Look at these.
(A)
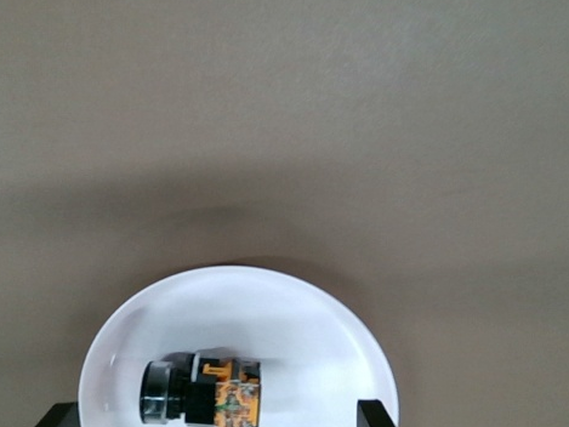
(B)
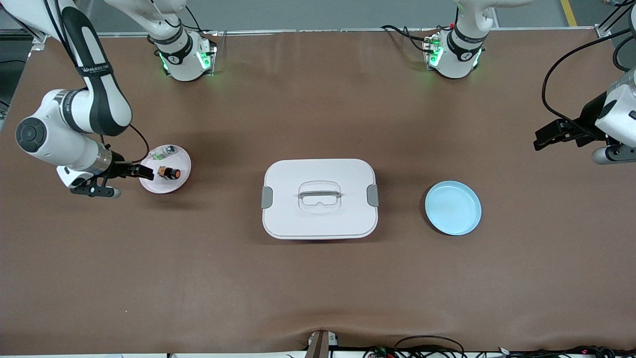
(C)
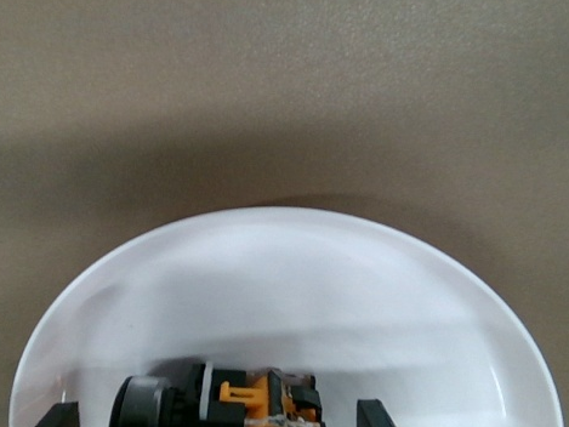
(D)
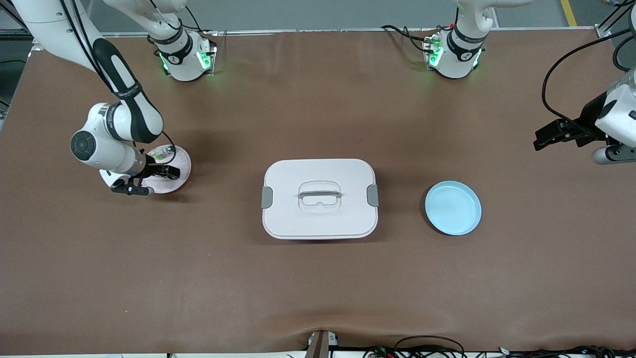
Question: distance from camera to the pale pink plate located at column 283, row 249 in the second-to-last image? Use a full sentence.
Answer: Along the camera's viewing axis, the pale pink plate located at column 283, row 249 in the second-to-last image is 5.8 in out.

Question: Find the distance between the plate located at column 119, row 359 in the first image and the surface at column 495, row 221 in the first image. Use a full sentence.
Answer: The segment joining the plate located at column 119, row 359 in the first image and the surface at column 495, row 221 in the first image has a length of 9.0 in.

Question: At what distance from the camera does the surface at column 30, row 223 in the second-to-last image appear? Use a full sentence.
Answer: Along the camera's viewing axis, the surface at column 30, row 223 in the second-to-last image is 6.0 in out.

